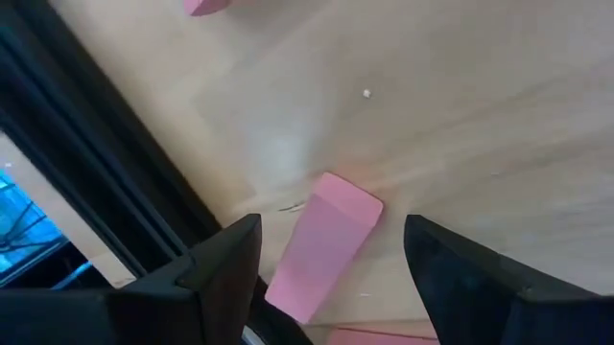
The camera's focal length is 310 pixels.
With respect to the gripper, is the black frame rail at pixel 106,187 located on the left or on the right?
Left
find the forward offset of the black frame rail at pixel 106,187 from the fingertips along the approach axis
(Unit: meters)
0.059 m
